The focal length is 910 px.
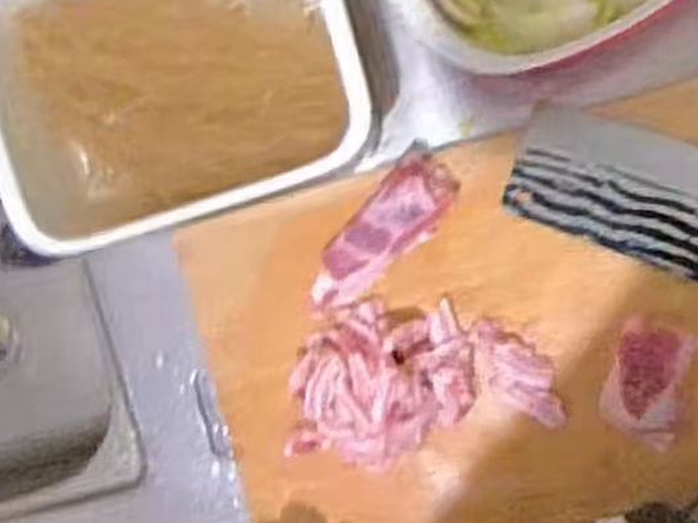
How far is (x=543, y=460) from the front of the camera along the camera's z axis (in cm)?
74.5

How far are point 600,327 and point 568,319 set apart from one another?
0.026m

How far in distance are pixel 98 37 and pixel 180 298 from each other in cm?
23.5

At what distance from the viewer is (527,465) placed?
74.8 centimetres

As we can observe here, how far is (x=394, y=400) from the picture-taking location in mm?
713

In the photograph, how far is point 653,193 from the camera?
0.709 meters

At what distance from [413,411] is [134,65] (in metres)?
0.380

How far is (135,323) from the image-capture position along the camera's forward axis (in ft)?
2.743

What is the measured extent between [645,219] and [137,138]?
0.426 metres

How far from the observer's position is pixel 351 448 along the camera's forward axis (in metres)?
0.753

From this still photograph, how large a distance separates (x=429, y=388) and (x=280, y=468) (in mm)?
150

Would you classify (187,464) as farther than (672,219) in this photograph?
Yes

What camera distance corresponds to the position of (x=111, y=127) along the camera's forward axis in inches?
30.96

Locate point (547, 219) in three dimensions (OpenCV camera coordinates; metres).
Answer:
(0.161, -0.034, 0.732)

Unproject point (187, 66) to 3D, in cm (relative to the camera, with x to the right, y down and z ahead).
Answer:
(-13.6, -16.5, 78.8)

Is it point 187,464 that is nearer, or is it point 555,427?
point 555,427

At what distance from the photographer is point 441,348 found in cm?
74.2

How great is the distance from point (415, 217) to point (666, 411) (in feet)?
0.825

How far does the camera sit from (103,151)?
78.9 centimetres

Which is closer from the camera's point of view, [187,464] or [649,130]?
[649,130]

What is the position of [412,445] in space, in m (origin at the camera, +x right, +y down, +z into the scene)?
(0.053, 0.153, 0.754)
